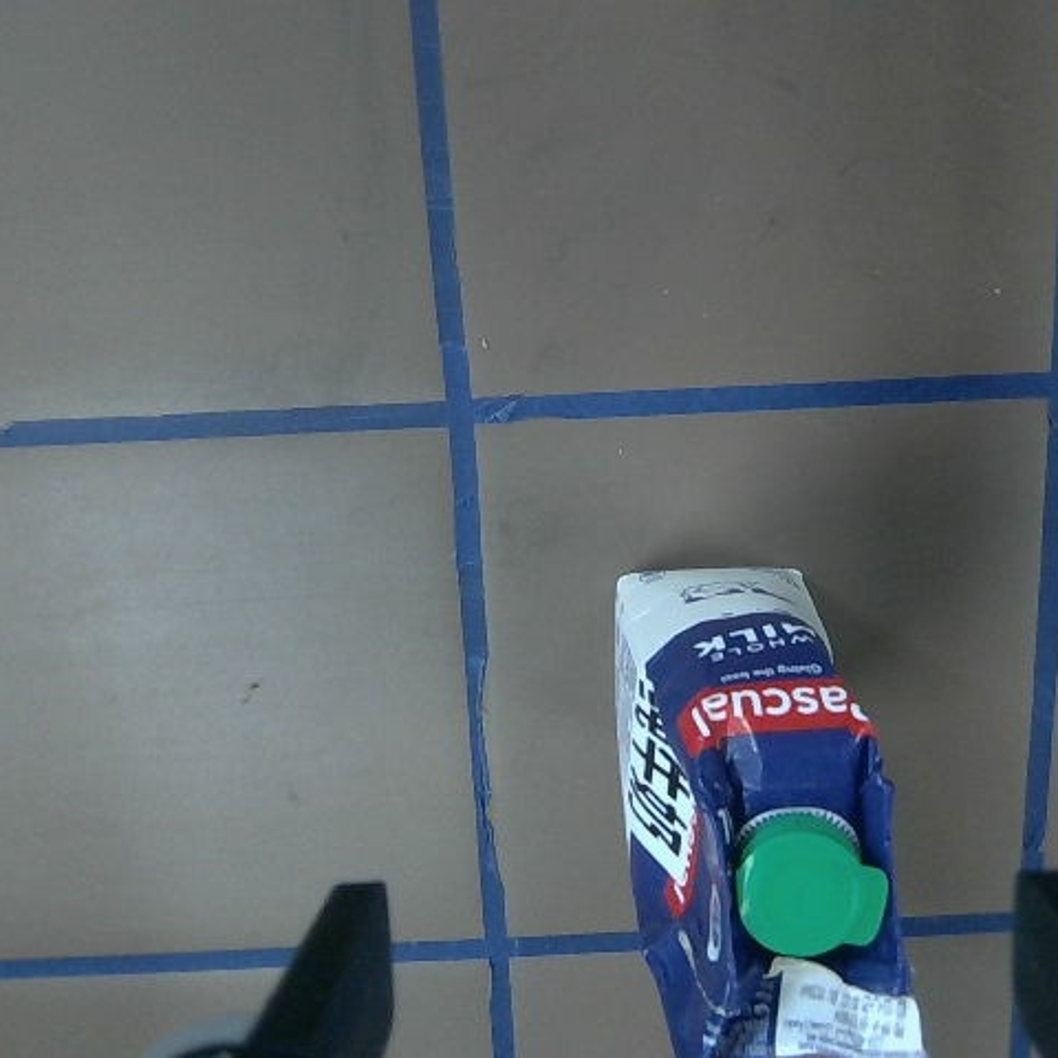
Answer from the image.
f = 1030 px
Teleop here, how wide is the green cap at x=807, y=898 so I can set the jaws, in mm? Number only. 35
